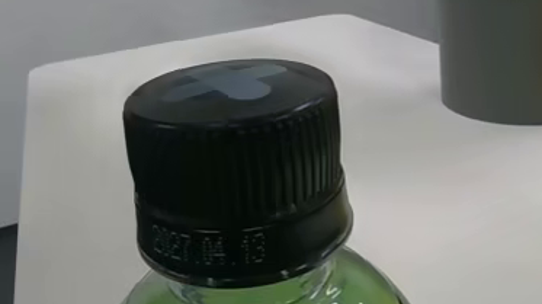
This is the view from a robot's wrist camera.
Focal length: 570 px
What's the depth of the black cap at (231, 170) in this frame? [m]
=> 0.069
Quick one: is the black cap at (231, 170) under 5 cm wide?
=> Yes
